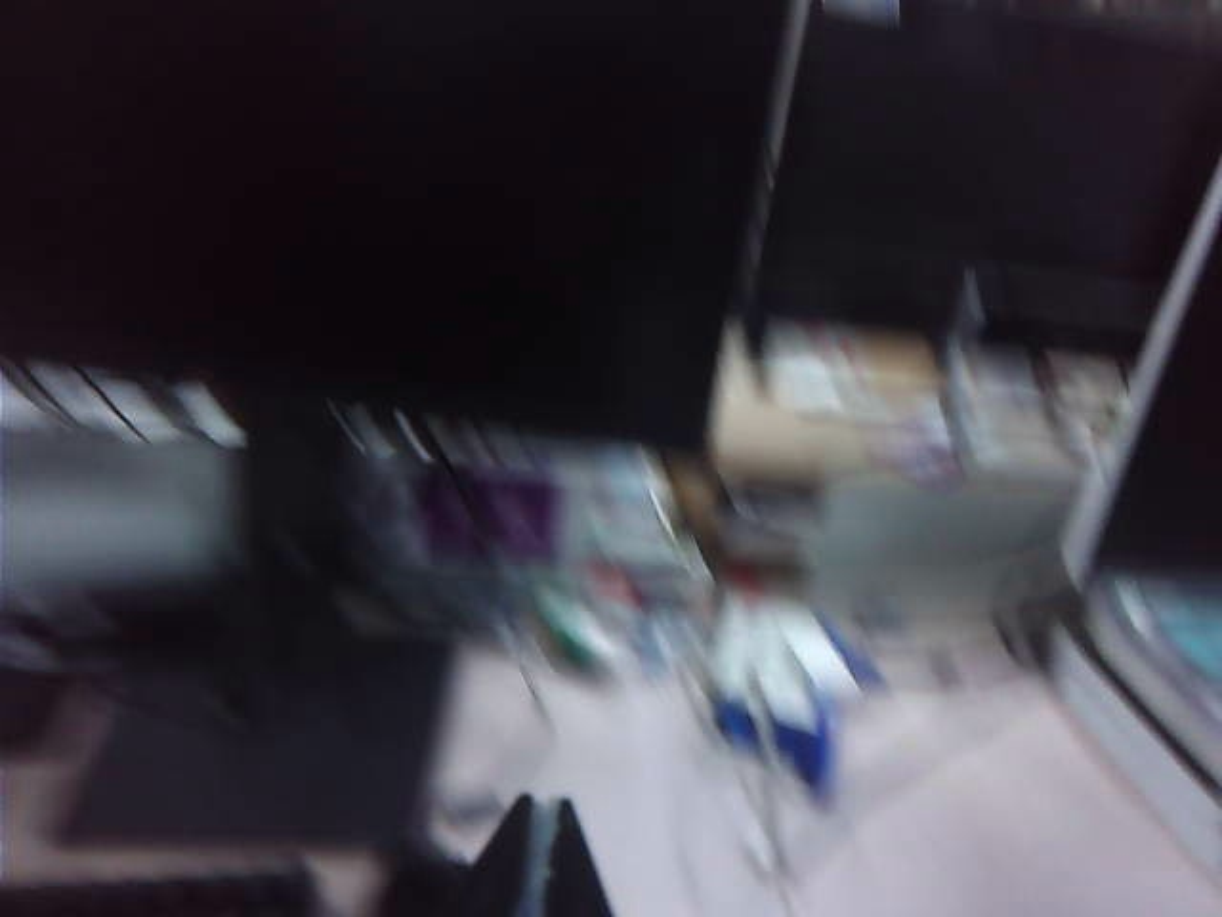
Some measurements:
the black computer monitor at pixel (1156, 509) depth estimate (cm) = 58.7
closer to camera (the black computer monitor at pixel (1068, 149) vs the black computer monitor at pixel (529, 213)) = black computer monitor at pixel (529, 213)
